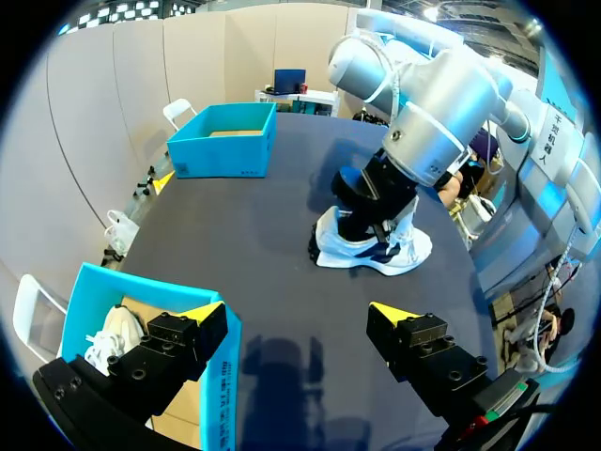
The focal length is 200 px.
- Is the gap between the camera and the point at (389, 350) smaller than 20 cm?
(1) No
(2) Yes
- 2
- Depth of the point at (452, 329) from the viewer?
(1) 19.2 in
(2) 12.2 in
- 2
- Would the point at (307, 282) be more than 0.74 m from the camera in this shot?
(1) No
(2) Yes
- 1
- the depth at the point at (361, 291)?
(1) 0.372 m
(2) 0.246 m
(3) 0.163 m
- 1
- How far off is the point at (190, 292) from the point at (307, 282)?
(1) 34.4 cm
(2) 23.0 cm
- 2
